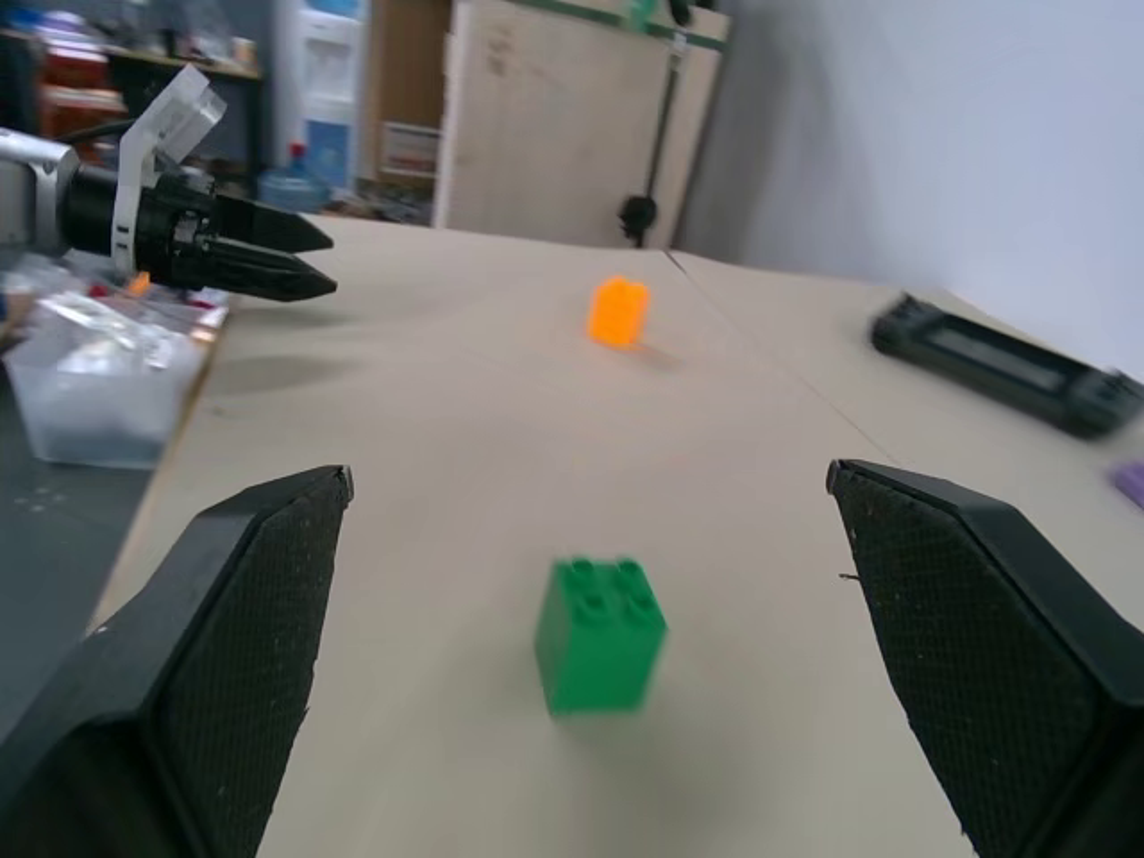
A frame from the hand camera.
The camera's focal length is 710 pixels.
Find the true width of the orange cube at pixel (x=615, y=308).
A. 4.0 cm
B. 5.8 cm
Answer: A
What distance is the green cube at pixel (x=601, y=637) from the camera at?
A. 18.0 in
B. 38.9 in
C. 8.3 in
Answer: C
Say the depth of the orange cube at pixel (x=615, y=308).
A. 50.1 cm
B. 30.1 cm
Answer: A
